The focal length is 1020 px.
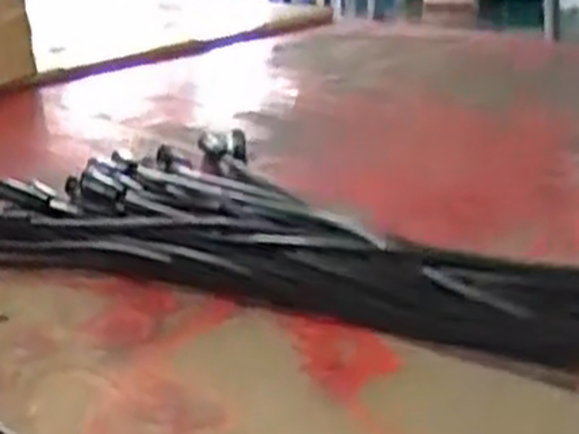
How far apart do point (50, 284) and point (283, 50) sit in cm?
118.0

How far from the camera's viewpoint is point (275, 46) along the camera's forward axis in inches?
77.40

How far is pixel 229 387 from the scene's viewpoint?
666mm

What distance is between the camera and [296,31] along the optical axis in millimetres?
1909

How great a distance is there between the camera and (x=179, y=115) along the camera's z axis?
4.767ft

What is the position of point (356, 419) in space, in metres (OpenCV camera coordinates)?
(0.039, 0.119, 0.611)

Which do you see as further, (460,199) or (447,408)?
(460,199)

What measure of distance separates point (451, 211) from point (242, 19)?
1.41 metres

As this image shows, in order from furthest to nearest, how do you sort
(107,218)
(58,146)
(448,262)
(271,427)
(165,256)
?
(58,146) > (107,218) > (165,256) > (448,262) > (271,427)

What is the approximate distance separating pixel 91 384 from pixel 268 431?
0.441 feet

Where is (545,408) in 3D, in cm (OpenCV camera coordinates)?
(14.9, 11.2, 61.7)

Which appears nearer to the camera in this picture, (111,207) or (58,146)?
(111,207)

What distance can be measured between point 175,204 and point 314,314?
25.3 cm

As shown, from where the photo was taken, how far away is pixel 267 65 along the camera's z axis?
1953 mm

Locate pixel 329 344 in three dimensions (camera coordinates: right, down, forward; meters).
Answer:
(0.027, 0.087, 0.705)

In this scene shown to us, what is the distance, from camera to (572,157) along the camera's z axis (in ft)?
3.54

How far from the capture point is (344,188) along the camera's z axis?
1.04 m

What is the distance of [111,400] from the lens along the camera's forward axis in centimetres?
64.5

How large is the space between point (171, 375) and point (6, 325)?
17.9 cm

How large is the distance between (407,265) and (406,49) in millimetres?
929

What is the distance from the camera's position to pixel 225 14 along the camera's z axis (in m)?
2.44

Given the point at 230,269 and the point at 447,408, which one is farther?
the point at 230,269

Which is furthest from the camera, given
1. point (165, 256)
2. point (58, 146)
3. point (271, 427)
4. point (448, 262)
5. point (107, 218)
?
point (58, 146)
